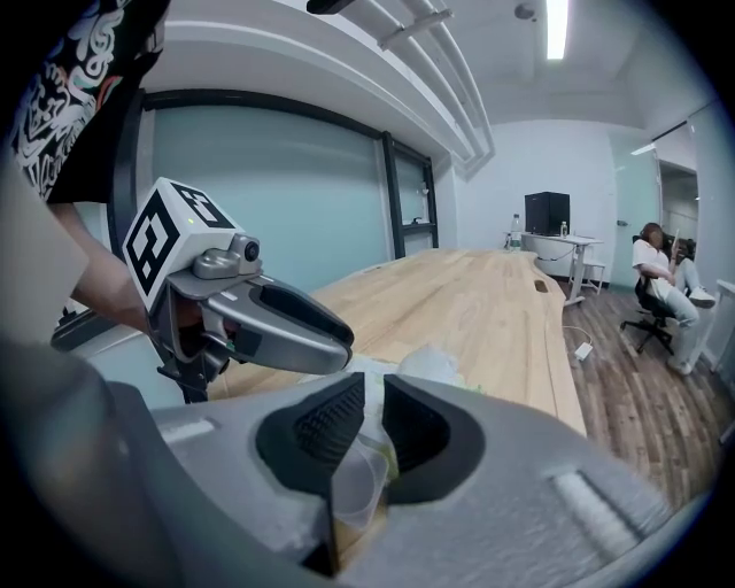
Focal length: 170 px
1. Tell me the distance from the viewpoint to pixel (x=504, y=342). I need it in inches. Round it. Number only.
9
2. So how much further back is the table located at (x=484, y=300) than pixel (x=234, y=246), then? I need it in inches. Round it. Number only.
10
3. Need to know how much deeper pixel (x=327, y=186) is than pixel (x=214, y=334). I need it in inches. Round it. Number only.
37
4. Checking: how far is pixel (x=513, y=176) from my camera right now? I need it in inches. Round it. Number only.
77
5. camera to pixel (x=532, y=261) distance pls
I need it in inches. Round it. Number only.
26
6. Could you estimate how far pixel (x=495, y=146) is from the camera? I need it in inches. Round it. Number only.
77
